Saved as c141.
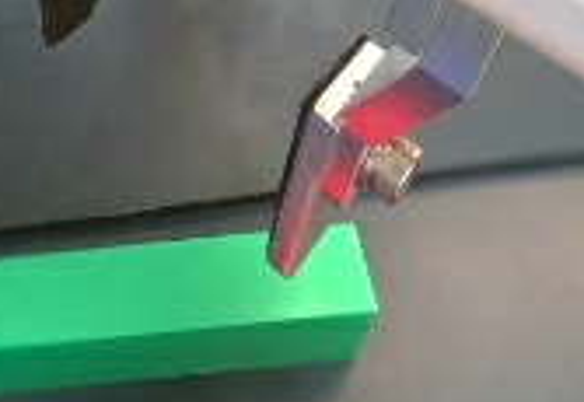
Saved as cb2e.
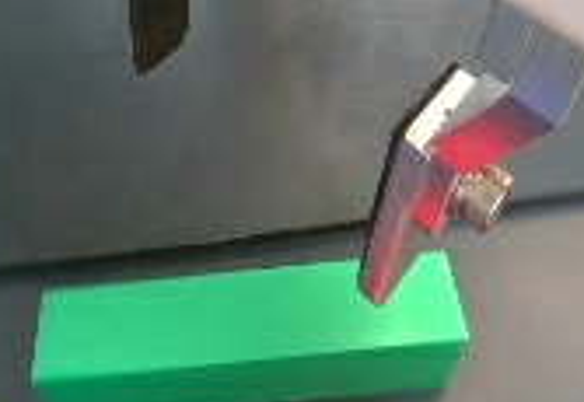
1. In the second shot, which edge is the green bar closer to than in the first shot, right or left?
right
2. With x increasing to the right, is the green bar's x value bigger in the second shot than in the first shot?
yes
